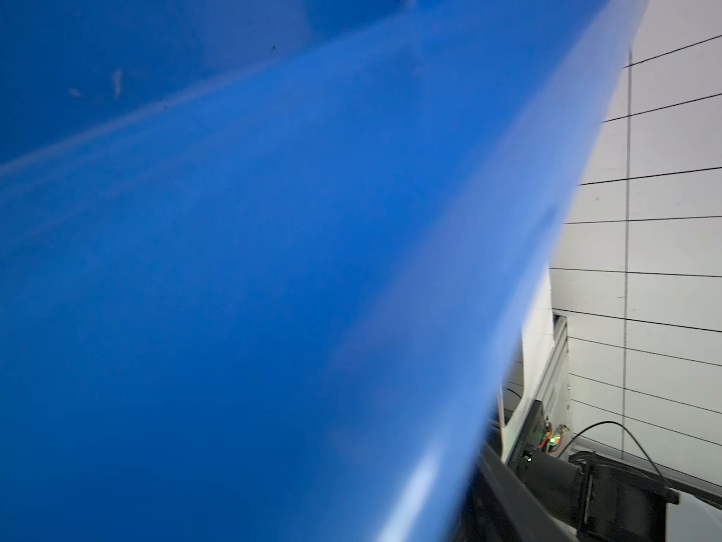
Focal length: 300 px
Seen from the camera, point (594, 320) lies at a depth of 22.1 in.
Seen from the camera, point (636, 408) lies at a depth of 22.7 in.
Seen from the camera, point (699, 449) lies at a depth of 21.1 in.
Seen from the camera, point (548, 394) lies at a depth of 21.1 in.
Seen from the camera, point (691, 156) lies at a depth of 16.2 in.
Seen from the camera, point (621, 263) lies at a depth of 19.9 in.
